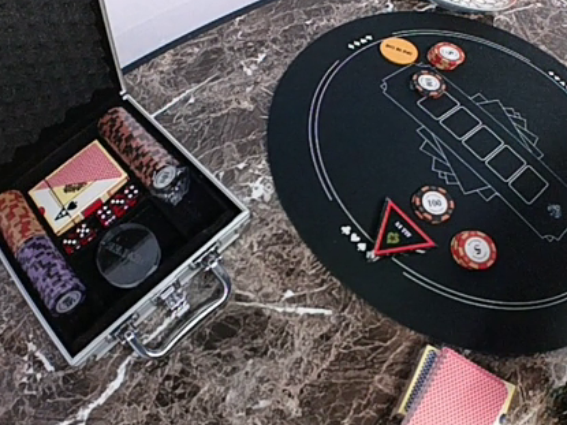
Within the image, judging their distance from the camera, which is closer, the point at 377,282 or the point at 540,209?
the point at 377,282

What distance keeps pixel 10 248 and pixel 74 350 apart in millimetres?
125

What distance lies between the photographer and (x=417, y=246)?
0.424 meters

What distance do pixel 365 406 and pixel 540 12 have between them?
680 mm

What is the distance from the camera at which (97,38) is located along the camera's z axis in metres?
0.395

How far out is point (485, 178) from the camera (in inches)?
18.73

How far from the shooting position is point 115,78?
17.83 inches

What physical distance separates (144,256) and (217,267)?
2.75 inches

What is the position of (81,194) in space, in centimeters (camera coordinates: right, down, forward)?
(-19.8, -2.0, 43.1)

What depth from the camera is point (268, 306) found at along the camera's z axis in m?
0.406

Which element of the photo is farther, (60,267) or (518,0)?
(518,0)

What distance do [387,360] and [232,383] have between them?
0.439 feet

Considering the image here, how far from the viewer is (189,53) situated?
1.849 ft

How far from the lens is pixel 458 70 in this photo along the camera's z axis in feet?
1.833

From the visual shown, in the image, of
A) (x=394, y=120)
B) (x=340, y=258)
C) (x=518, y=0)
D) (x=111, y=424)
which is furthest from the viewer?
(x=518, y=0)

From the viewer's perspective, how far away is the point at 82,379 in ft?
1.212

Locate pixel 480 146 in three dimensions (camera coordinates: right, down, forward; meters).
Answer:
(0.221, -0.078, 0.497)

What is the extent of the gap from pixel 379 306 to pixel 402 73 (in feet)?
0.989

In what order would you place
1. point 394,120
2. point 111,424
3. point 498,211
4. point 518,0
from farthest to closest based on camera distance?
point 518,0
point 394,120
point 498,211
point 111,424

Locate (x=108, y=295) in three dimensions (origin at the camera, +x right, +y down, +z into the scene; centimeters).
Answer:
(-15.7, 7.1, 39.5)

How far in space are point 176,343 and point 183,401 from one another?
0.165 feet

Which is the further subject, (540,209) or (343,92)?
(343,92)

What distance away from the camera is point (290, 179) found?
1.537ft
